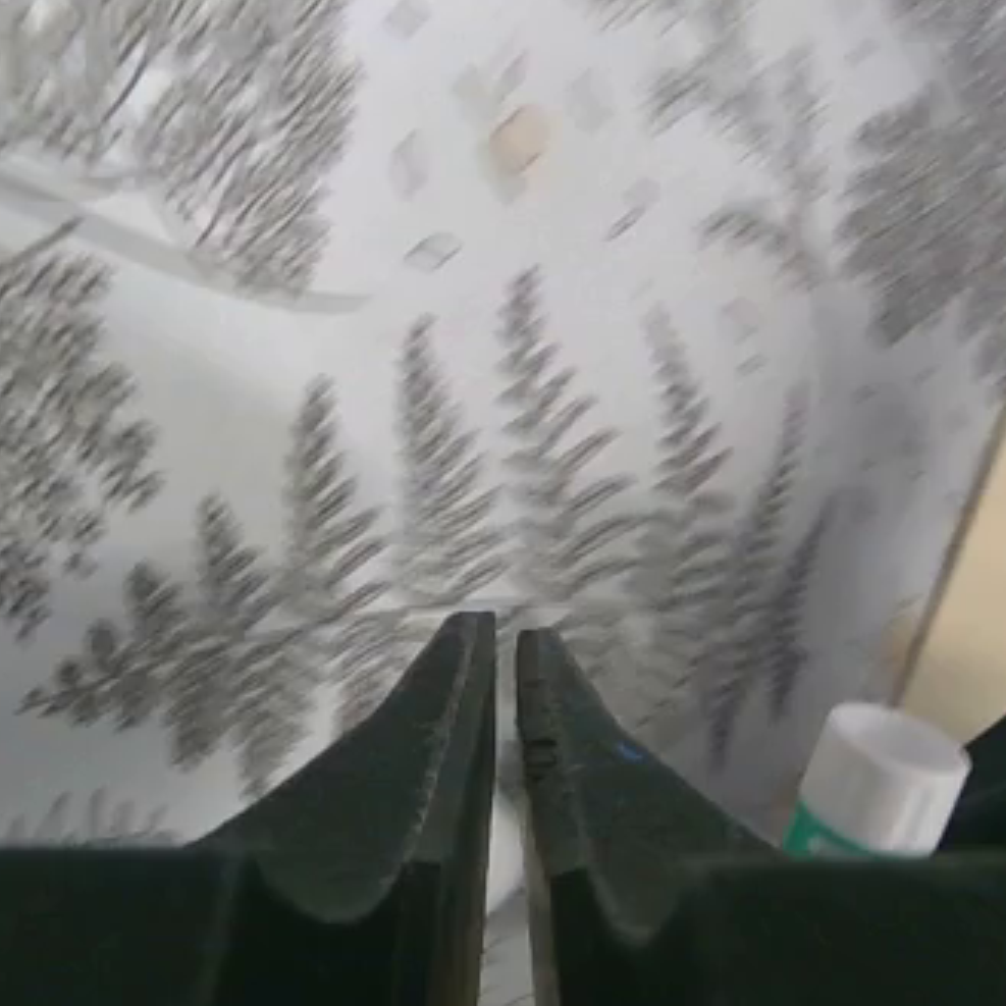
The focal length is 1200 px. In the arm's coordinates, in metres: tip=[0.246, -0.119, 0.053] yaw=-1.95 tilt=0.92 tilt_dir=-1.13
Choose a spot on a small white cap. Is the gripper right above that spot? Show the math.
Small white cap: at (888, 772)
Spot straight below the gripper: (359, 591)
Error right in the picture ≈ 0.037 m
Error up in the picture ≈ -0.017 m
Picture right, in the arm's axes = (cos(yaw), sin(yaw)) = (cos(-1.95), sin(-1.95)) = (-0.370, -0.929)
Picture up, in the arm's axes = (-sin(yaw), cos(yaw)) = (0.929, -0.370)
Move = error right × picture right + error up × picture up = 0.037 × (-0.370, -0.929) + (-0.017) × (0.929, -0.370) = (-0.029, -0.028) m
New position = tip + move = (0.246, -0.119) + (-0.029, -0.028) = (0.217, -0.147) m
Distance to move = √((-0.029)² + (-0.028)²) = 0.040 m
Lined up (within 0.02 m)? 0.040 ≥ 0.02, so no
